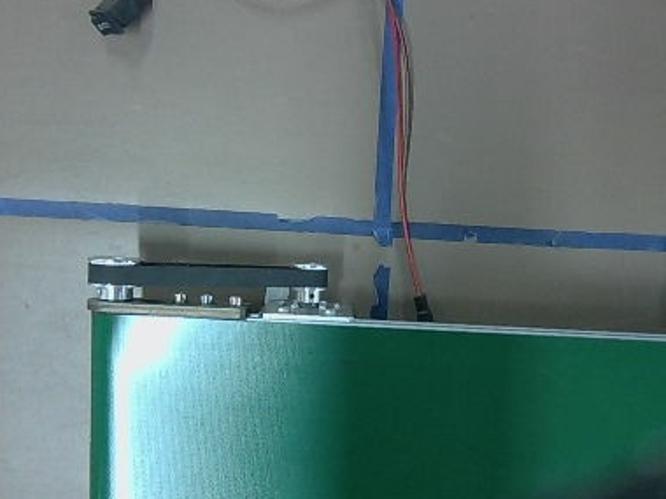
measured depth of the point at x=391, y=468 ... 42.0 centimeters
the point at x=198, y=274 distance to camera ... 42.7 centimeters
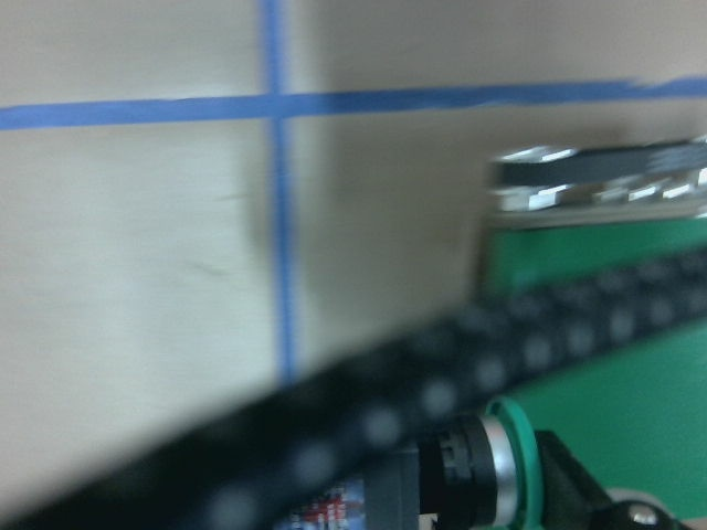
measured depth of the point at x=169, y=421 ... 28.7 centimeters
the point at x=244, y=493 distance to camera ... 11.8 centimeters
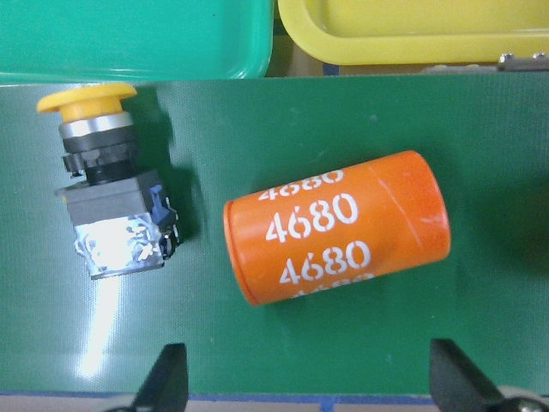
measured depth of the point at x=87, y=131 ... 15.3 centimeters
the point at x=237, y=48 distance to camera ... 24.6 centimeters
